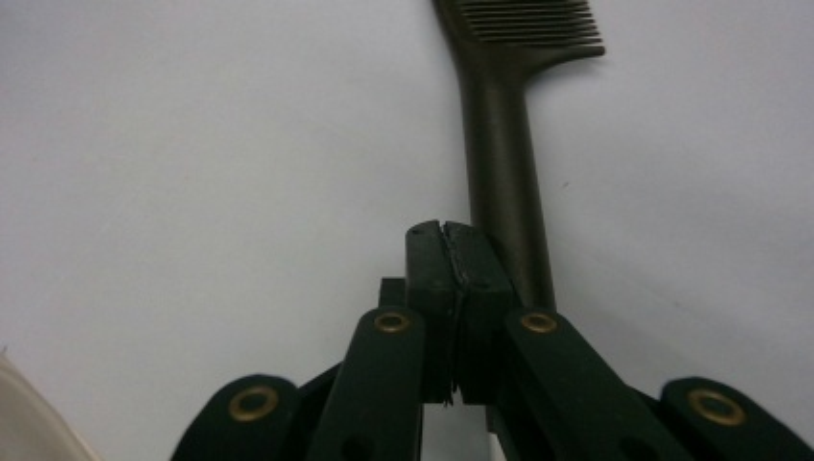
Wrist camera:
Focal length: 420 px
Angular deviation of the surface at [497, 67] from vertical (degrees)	82
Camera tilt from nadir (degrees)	19
